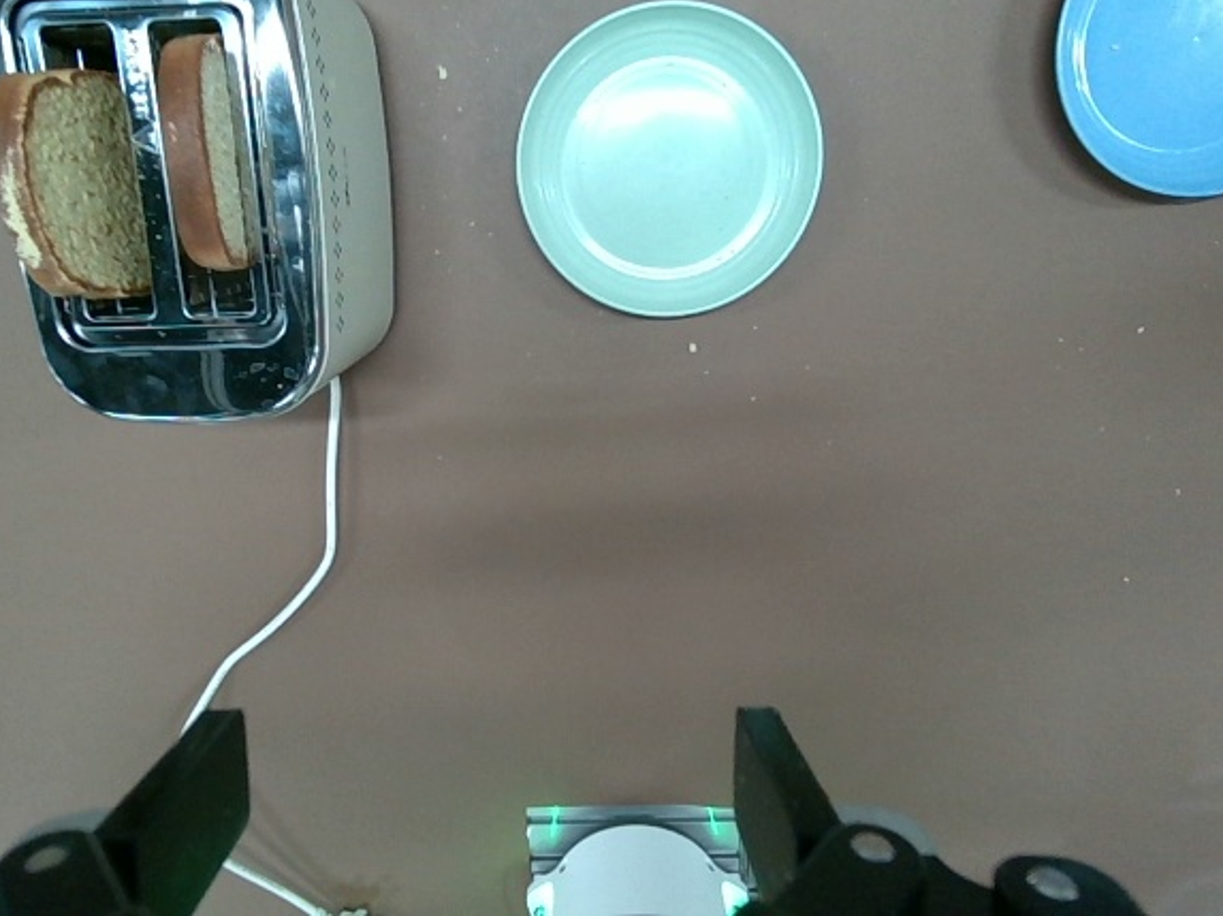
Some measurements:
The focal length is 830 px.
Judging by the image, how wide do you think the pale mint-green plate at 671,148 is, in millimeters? Approx. 198 mm
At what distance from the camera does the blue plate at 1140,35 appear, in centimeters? Approx. 51.7 cm
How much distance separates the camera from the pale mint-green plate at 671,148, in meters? Approx. 0.549 m
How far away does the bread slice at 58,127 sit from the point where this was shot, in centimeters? Approx. 37.1 cm
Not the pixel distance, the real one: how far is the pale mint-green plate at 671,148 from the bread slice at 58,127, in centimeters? Approx. 35.5 cm
